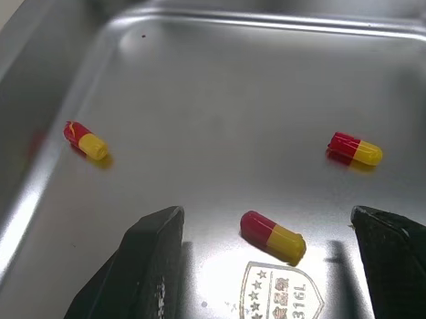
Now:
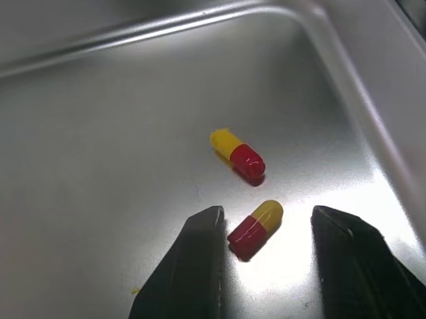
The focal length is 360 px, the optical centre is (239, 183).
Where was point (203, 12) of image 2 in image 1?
[371, 24]
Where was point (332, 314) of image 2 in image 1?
on the gripper
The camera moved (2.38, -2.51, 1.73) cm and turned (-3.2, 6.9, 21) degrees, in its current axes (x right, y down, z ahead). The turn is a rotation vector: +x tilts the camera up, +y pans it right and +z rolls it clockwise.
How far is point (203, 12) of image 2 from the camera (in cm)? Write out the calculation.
In image 1: (371, 24)
Lens distortion: small
With the camera's turn undone = (371, 24) rotated by (3.2, -6.9, -21) degrees = (259, -25)
Shift in x = 259 − 203 = 56 px
Pixels from centre = 259 − 239 = 20 px
Depth = (focal length × move right − pixels from centre × move ahead) ÷ shift = (360 × 2.38 − 20 × 1.73) ÷ 56 = (856.8 − 34.6) ÷ 56 = 822.2 ÷ 56 = 14.7 cm
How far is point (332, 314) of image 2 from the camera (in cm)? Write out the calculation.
In image 1: it moves with the camera, so can't triangulate
Depth by eye ≈ 8.4 cm
